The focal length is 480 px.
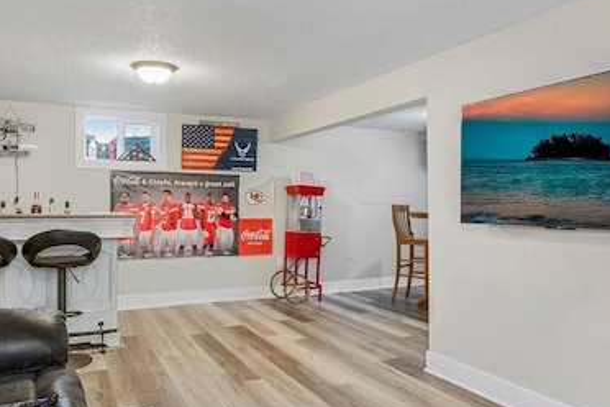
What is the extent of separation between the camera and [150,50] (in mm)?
3283

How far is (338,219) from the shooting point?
6662mm

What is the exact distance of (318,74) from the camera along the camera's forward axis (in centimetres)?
402

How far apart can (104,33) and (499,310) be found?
3.00 m

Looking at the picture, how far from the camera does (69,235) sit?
3.68m

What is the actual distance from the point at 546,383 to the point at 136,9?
3.08m

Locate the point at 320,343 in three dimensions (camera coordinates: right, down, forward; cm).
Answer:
(12, 121, 424)

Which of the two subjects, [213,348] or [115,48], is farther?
[213,348]

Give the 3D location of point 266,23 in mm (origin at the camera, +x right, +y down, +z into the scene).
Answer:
(-238, -1064, 2853)

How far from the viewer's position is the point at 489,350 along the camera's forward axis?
3.19 meters

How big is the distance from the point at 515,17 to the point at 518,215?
1130 mm

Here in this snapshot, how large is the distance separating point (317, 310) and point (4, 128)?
3909 millimetres

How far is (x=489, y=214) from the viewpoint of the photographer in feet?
10.2

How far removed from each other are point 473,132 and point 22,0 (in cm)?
274

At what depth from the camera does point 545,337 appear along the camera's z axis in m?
2.86

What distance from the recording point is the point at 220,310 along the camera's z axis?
540cm

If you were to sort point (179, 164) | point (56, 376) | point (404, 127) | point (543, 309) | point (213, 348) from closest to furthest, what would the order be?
point (56, 376) → point (543, 309) → point (213, 348) → point (179, 164) → point (404, 127)

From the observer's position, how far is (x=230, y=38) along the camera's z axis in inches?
122

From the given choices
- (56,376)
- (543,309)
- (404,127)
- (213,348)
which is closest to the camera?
(56,376)

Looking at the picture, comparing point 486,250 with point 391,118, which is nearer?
point 486,250

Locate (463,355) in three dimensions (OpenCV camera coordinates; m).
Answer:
(1.04, 1.02, 3.37)

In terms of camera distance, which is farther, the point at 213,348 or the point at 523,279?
the point at 213,348

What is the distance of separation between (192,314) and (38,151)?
242 centimetres
